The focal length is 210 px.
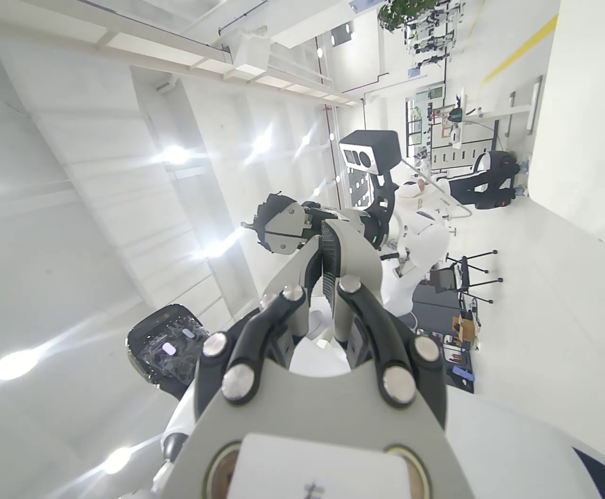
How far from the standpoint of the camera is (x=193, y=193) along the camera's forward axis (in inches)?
147.35

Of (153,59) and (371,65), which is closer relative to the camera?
(153,59)

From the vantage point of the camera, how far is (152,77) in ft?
10.375

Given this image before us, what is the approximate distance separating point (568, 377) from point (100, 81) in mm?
5092

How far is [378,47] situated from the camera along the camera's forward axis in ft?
18.963

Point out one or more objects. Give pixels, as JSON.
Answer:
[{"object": "green plant", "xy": [406, 11]}]

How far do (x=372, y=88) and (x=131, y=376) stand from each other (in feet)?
27.549

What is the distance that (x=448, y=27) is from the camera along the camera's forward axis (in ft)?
16.131

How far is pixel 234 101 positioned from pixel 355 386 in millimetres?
5279

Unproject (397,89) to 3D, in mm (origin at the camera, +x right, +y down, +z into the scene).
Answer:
(2249, -4206, 6138)

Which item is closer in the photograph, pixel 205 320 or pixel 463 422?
pixel 463 422

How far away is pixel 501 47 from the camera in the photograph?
2603mm

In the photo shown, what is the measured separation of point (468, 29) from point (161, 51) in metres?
5.424

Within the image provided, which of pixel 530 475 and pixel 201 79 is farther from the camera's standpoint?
pixel 201 79

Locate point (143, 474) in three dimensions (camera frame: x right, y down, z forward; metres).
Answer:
(-2.475, 3.368, 2.899)

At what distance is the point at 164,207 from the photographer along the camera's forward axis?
123.05 inches

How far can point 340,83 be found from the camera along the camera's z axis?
6483mm

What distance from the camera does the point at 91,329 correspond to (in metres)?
2.751
